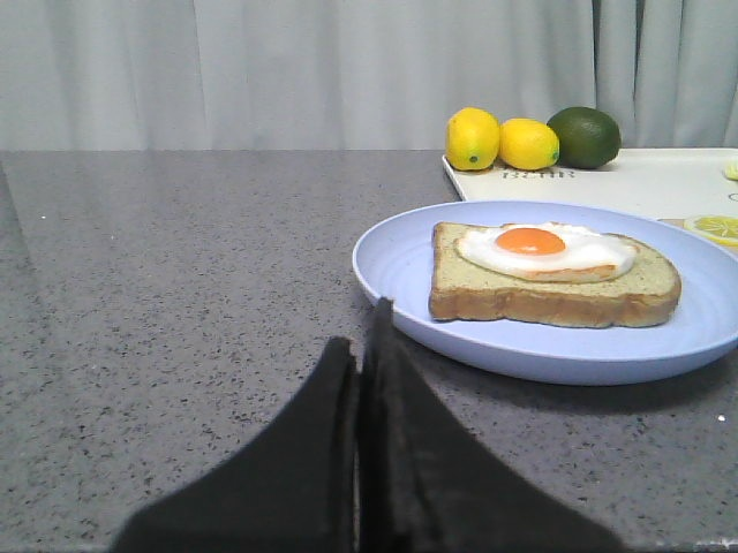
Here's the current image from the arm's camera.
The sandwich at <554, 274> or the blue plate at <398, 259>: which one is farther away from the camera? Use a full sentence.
For the sandwich at <554, 274> versus the blue plate at <398, 259>, the deeper object is the blue plate.
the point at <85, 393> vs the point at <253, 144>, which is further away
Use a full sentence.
Of the point at <85, 393> and the point at <253, 144>, the one farther from the camera is the point at <253, 144>.
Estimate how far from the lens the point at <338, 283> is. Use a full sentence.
Along the camera's viewing axis, the point at <338, 283> is 15.0 in out.
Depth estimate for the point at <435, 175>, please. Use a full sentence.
The estimated depth of the point at <435, 175> from the camera is 25.5 in.
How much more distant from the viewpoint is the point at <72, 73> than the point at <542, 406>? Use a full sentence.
Relative to the camera, the point at <72, 73> is deeper than the point at <542, 406> by 19.0 in.
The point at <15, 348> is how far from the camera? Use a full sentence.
The depth of the point at <15, 348> is 12.2 in.
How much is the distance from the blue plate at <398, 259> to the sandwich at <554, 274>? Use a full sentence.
The segment joining the blue plate at <398, 259> and the sandwich at <554, 274> has a length of 4.3 in.
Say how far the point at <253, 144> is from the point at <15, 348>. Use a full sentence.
Between the point at <253, 144> and the point at <15, 348>, the distance is 20.0 in.
